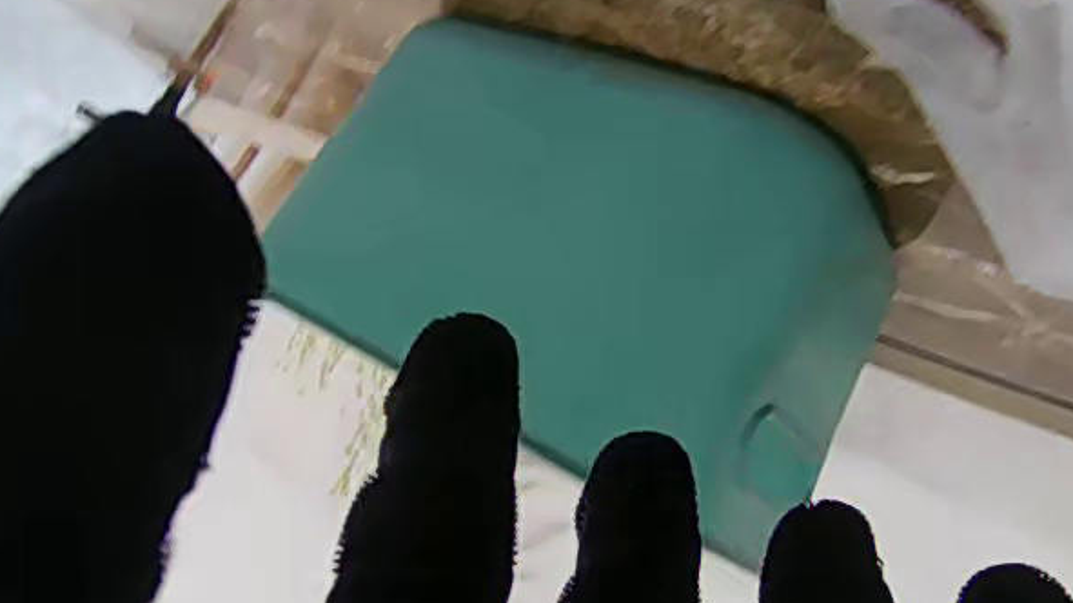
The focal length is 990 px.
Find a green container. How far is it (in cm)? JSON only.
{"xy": [552, 186], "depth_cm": 36.3}
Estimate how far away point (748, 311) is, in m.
0.331
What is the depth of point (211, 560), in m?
0.848
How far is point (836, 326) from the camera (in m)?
0.375
